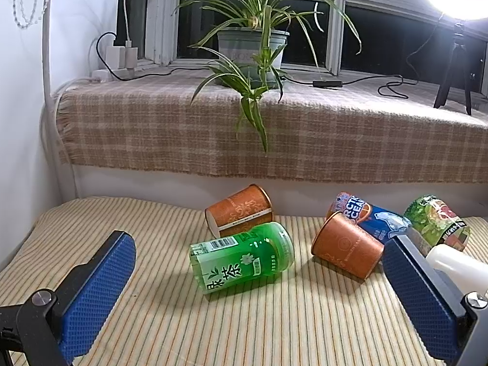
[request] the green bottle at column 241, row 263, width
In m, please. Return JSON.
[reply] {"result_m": 0.056}
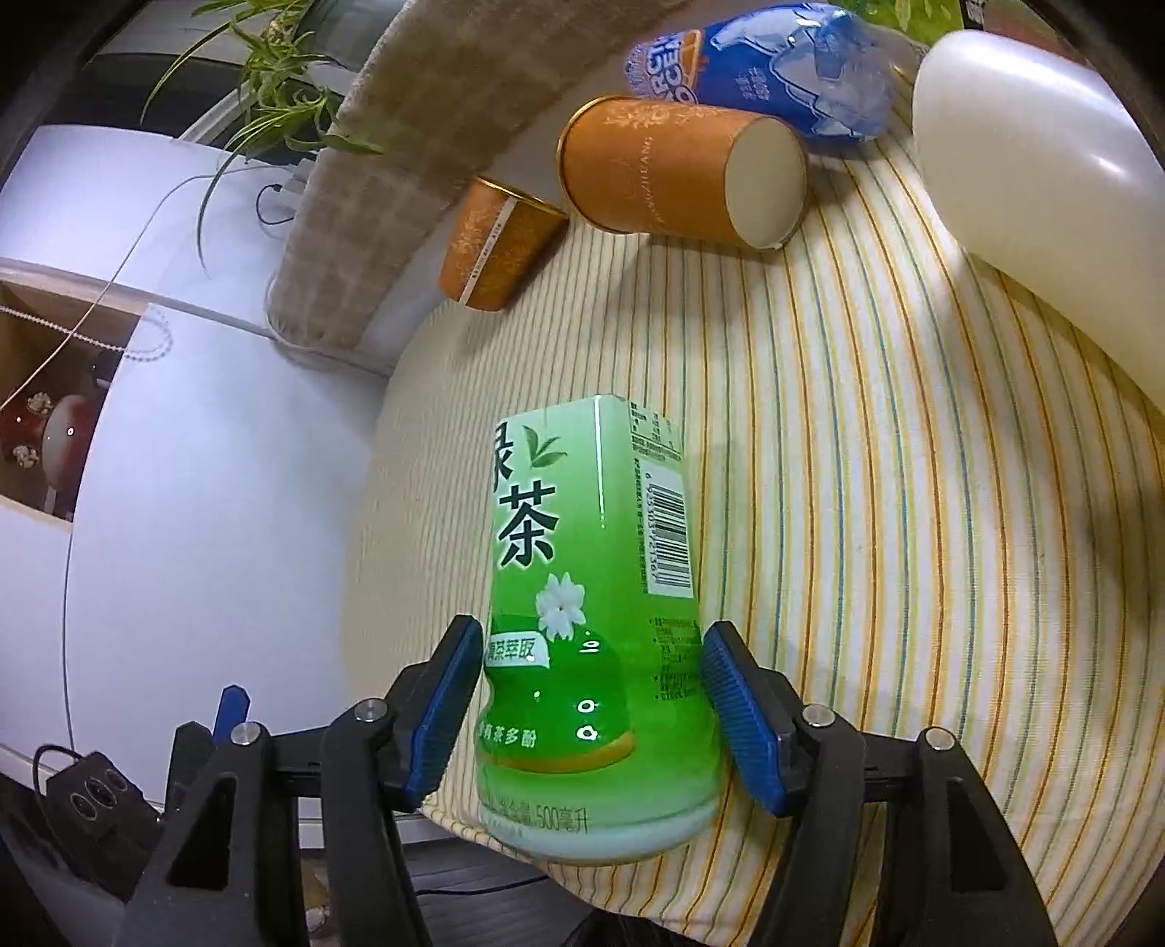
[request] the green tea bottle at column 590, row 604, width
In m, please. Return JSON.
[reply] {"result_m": 0.053}
